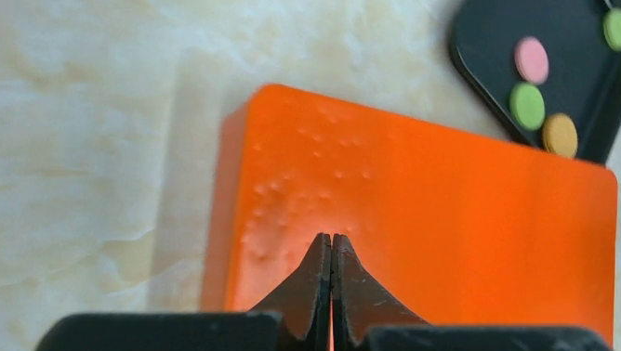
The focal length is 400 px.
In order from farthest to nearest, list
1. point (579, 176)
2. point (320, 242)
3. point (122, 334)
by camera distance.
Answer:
1. point (579, 176)
2. point (320, 242)
3. point (122, 334)

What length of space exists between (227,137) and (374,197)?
0.10 metres

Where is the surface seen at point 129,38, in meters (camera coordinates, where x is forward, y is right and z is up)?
(0.247, -0.107, 0.081)

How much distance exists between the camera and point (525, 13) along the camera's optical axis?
1.341 ft

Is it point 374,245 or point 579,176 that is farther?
point 579,176

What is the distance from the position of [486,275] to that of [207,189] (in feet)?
0.63

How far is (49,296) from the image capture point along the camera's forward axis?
8.61 inches

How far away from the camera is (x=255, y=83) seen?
278mm

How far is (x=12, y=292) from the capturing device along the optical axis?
212 mm

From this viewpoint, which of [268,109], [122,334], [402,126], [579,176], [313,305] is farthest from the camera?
[579,176]

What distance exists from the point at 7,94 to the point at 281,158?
0.15 metres

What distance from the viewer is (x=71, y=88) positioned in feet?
0.76

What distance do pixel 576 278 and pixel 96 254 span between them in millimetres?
338

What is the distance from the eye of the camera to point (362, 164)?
22.9 cm

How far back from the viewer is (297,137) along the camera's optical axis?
0.21 m

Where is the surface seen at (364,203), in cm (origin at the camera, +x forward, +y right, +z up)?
(22.8, 3.1, -1.6)

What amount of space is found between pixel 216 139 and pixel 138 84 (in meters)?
0.06

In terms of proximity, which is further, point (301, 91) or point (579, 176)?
point (579, 176)

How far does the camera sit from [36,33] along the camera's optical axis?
228 mm

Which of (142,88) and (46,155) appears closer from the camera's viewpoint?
(46,155)

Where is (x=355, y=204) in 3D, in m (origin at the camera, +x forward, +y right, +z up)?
(0.226, 0.026, -0.017)

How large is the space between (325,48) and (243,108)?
0.12m

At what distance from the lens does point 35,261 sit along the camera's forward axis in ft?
0.71
